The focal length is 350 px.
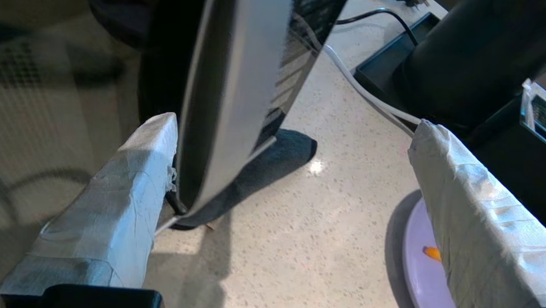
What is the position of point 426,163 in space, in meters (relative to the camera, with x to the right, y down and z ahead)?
(0.050, 0.003, 0.116)

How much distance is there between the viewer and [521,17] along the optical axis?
1.149ft

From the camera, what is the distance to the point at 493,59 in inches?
15.09

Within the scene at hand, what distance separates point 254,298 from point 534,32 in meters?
0.37

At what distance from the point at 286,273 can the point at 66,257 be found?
24.3 centimetres

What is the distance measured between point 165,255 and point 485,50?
1.261ft

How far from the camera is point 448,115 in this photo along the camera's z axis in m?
0.45

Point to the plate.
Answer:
[421,262]

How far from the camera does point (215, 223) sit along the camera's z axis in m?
0.31

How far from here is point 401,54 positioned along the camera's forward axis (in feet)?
1.69

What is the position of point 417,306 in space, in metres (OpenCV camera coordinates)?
(0.125, 0.131, 0.310)

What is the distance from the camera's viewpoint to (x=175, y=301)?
264 millimetres

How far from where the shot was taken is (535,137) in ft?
1.20

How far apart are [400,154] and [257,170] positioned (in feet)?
0.57

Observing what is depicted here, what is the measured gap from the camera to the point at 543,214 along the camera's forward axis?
404mm

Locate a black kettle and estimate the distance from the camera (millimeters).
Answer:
[500,41], 371 millimeters

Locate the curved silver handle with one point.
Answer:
(232, 74)
